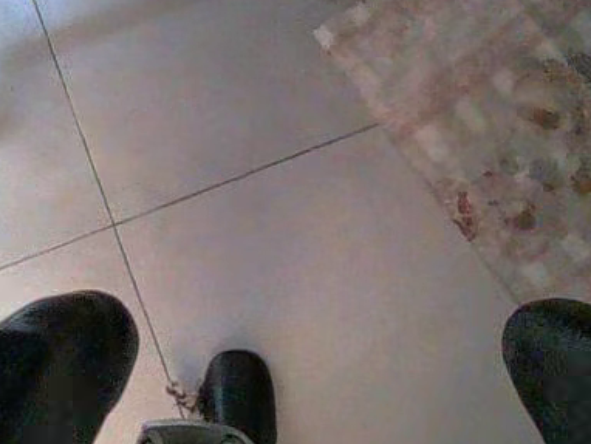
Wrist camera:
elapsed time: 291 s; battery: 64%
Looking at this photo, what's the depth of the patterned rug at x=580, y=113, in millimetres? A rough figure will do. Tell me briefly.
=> Looks like 670 mm.
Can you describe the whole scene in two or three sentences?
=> The camera looks down at a pale tiled floor crossed by thin dark grout lines. A patterned mat or cloth with a checked look and reddish-brown marks lies at the upper right. Dark rounded shapes stick up along the bottom edge, with a grey piece near one of them.
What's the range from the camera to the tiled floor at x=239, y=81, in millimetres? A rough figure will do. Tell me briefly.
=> It's 649 mm away.
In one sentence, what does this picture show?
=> It shows a light tiled floor seen from above, with a patterned mat or cloth in one corner and dark rounded gripper-like tips at the bottom.
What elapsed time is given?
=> 291 s
